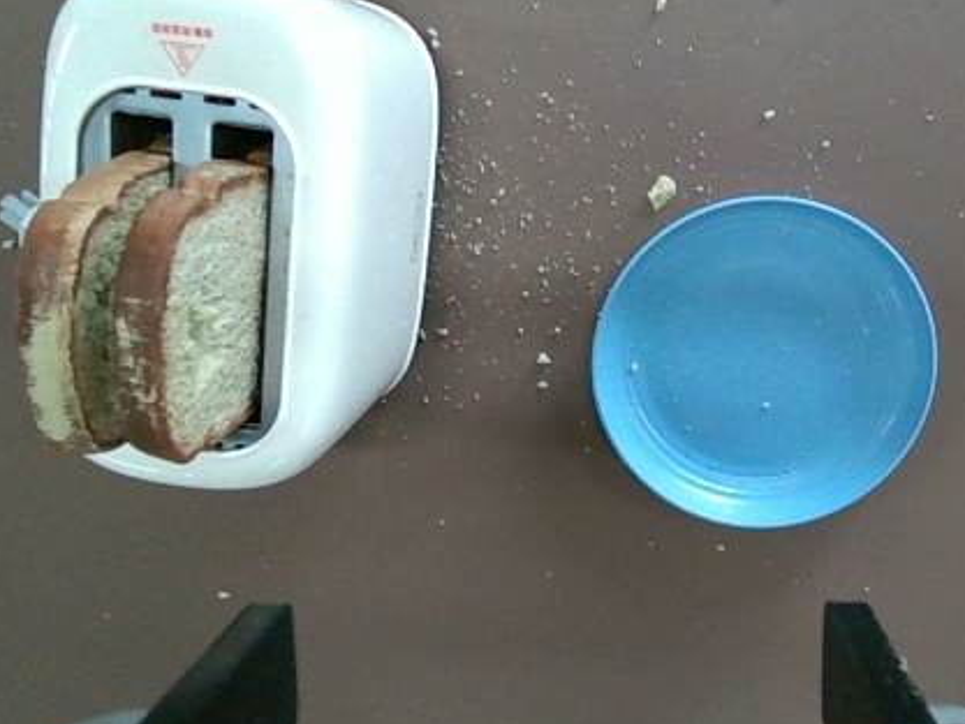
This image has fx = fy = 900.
Input: Say the blue plate at [762, 355] is blown rightward. Does it drift toward the edge or the middle of the image? Answer in JSON.
Output: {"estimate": "the edge"}
Input: If the gripper's shell got scuffed by the toaster, which side, left or right in the camera's view, would the scuff least likely be on? Answer in JSON.
Output: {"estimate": "right"}
